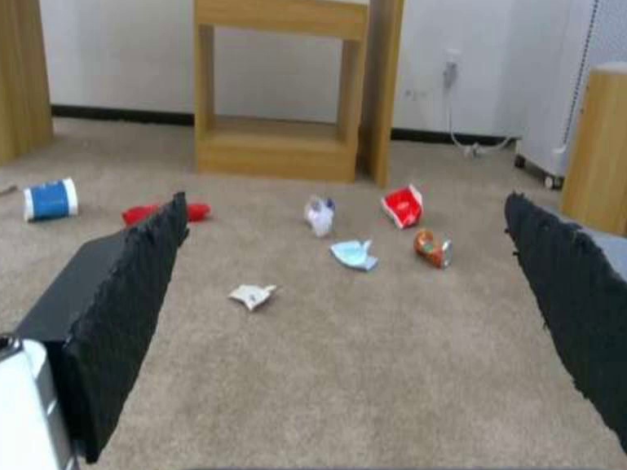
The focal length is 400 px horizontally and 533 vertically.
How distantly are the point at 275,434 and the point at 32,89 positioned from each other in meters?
1.46

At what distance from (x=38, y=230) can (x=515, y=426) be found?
3.574 ft

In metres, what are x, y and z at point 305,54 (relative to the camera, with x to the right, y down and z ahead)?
(-0.041, -0.661, 1.859)

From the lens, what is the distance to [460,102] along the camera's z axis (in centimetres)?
201.9

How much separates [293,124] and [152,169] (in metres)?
0.60

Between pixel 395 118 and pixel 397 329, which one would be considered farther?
pixel 395 118

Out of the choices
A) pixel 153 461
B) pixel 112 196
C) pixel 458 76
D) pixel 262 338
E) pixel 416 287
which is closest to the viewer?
pixel 153 461

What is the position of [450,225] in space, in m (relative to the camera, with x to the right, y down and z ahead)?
(0.430, -0.024, 1.220)

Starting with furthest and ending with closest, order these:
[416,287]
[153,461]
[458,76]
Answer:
[458,76]
[416,287]
[153,461]

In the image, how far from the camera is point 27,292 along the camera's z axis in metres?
0.77

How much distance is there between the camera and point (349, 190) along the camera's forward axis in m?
1.38

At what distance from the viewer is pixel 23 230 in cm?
96.0

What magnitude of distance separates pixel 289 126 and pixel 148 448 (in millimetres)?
1229

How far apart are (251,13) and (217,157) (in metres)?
0.39

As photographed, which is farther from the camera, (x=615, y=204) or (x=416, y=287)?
(x=615, y=204)

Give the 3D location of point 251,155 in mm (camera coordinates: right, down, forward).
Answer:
(-221, -212, 1376)

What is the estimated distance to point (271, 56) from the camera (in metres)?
1.85

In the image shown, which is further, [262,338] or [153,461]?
[262,338]

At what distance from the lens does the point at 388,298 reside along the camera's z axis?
2.871 feet

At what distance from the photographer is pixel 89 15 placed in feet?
5.63

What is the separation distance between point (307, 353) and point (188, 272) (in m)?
0.34

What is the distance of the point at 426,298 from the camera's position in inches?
34.76

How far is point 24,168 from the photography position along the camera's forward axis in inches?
50.26
